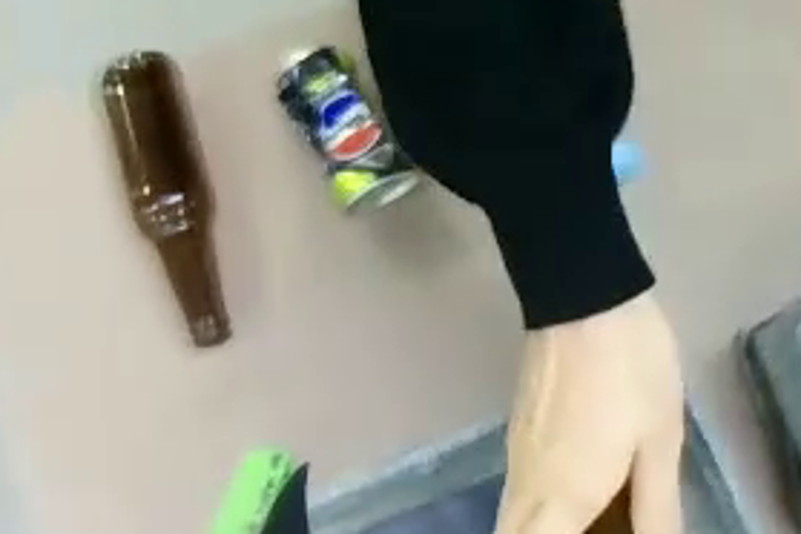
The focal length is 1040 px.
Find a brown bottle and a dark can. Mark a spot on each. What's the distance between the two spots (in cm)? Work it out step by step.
Brown bottle: at (153, 124), depth ≈ 63.1 cm
Dark can: at (320, 93), depth ≈ 64.4 cm
Difference across the image ≈ 10.8 cm
Depth difference = 64.4 - 63.1 = 1.3 cm
Total distance = √(difference across the image² + depth difference²) = √(10.8² + 1.3²) = 10.9 cm
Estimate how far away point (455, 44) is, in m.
0.402
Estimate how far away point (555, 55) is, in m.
0.408
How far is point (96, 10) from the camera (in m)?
1.693
